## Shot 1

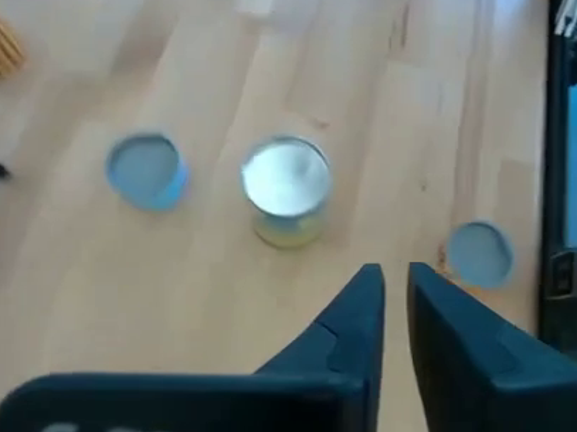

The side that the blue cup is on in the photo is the left.
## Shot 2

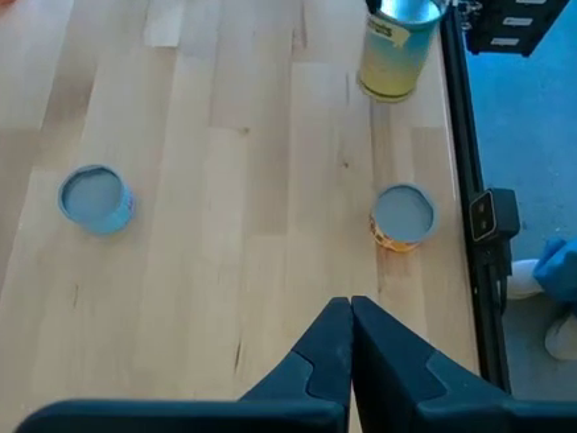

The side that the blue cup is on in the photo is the left.
